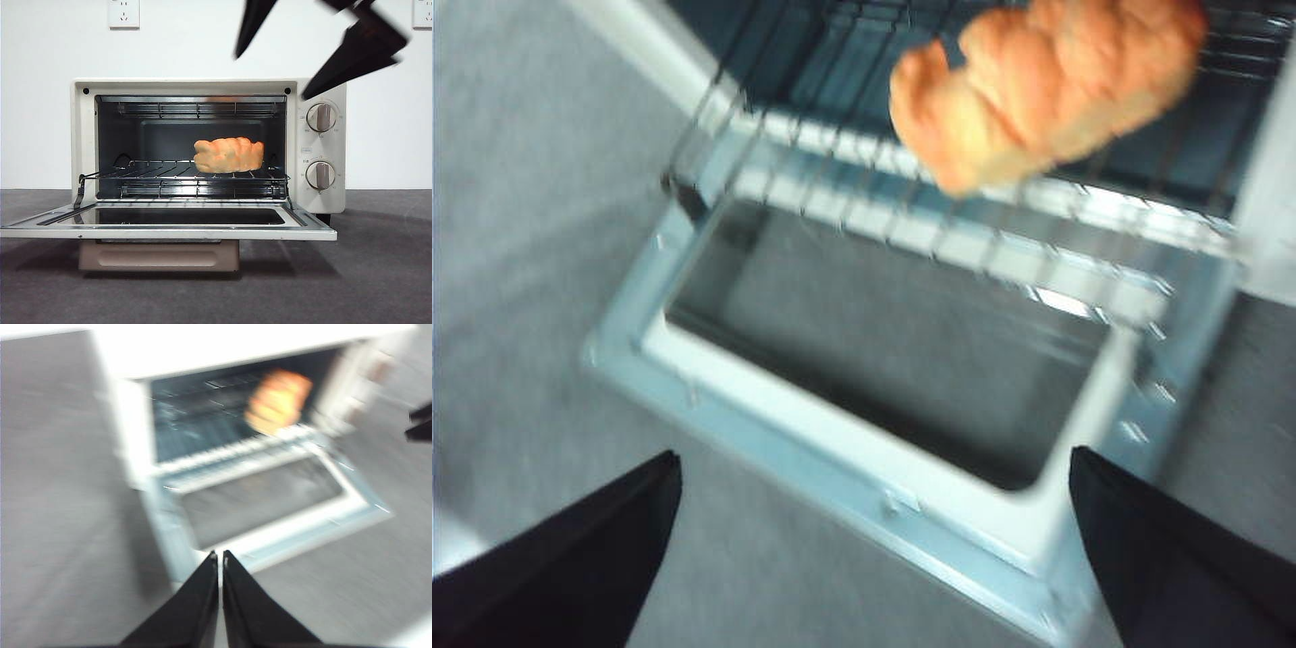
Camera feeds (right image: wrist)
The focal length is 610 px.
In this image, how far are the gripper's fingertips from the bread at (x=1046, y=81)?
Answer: Estimated at 0.142 m.
